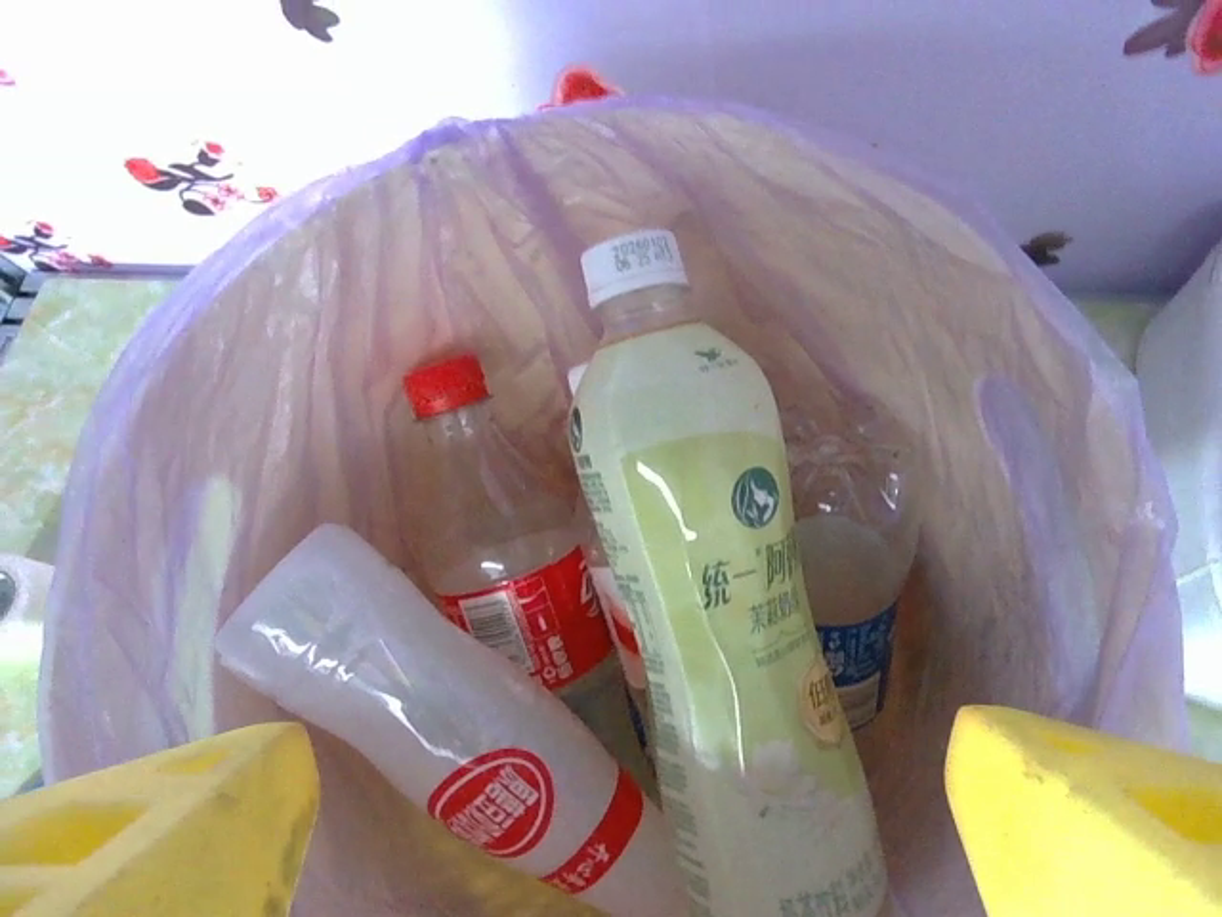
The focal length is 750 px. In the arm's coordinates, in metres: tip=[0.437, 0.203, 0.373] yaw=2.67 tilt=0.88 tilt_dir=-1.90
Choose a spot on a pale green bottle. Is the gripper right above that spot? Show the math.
Pale green bottle: pixel (716, 595)
Where the gripper would land: (715, 780)
Gap right in the image ≈ 0.006 m
Gap up in the image ≈ 0.047 m
Image right, in the arm's axes = (cos(yaw), sin(yaw)) = (cos(2.67), sin(2.67)) = (-0.891, 0.454)
Image up, in the arm's axes = (-sin(yaw), cos(yaw)) = (-0.454, -0.891)
Move = gap right × image right + gap up × image up = 0.006 × (-0.891, 0.454) + 0.047 × (-0.454, -0.891) = (-0.027, -0.039) m
Goal = tip + move = (0.437, 0.203) + (-0.027, -0.039) = (0.410, 0.164) m
Length of the move = √((-0.027)² + (-0.039)²) = 0.047 m
Lined up (within 0.02 m)? 0.047 ≥ 0.02, so no
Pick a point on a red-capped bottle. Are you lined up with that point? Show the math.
Red-capped bottle: pixel (499, 537)
Where the gripper would land: (715, 780)
Gap right in the image ≈ -0.075 m
Gap up in the image ≈ 0.086 m
Image right, in the arm's axes = (cos(yaw), sin(yaw)) = (cos(2.67), sin(2.67)) = (-0.891, 0.454)
Image up, in the arm's axes = (-sin(yaw), cos(yaw)) = (-0.454, -0.891)
Move = gap right × image right + gap up × image up = -0.075 × (-0.891, 0.454) + 0.086 × (-0.454, -0.891) = (0.028, -0.111) m
Goal = tip + move = (0.437, 0.203) + (0.028, -0.111) = (0.465, 0.092) m
Length of the move = √(0.028² + (-0.111)²) = 0.114 m
Lined up (within 0.02 m)? 0.114 ≥ 0.02, so no
